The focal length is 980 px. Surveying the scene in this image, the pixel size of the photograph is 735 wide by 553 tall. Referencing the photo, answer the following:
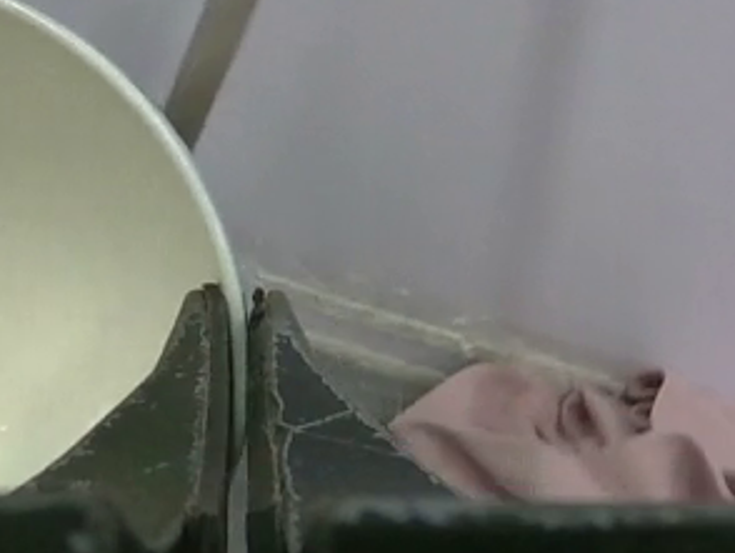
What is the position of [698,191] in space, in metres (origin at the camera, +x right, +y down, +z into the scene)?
(0.113, -0.030, 0.348)

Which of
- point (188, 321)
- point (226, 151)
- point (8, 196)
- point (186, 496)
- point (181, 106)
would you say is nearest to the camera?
point (186, 496)

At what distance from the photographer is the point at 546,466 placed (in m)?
0.332

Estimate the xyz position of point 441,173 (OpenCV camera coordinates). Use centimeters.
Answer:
(2.4, -3.5, 33.3)

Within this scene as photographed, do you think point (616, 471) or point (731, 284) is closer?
point (616, 471)

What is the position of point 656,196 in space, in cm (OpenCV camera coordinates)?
(9.8, -2.8, 34.7)

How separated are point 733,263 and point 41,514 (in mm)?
369

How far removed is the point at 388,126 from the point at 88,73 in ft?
0.611

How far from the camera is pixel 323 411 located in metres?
0.097

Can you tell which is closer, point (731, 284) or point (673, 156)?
point (673, 156)

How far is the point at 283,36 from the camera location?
0.294m

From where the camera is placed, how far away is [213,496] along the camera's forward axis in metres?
0.076

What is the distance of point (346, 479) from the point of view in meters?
0.081

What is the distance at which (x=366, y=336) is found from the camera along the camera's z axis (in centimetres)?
37.4

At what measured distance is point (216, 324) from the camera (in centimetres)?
12.6

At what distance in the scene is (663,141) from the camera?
331mm

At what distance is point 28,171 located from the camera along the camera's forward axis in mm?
156

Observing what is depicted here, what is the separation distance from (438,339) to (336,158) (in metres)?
0.093

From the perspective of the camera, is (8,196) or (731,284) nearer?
(8,196)

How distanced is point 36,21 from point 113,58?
0.536ft

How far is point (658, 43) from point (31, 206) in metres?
0.214

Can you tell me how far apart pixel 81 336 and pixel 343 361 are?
0.684 feet

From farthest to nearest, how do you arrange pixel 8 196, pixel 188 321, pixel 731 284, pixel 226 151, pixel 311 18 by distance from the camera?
pixel 731 284
pixel 226 151
pixel 311 18
pixel 8 196
pixel 188 321
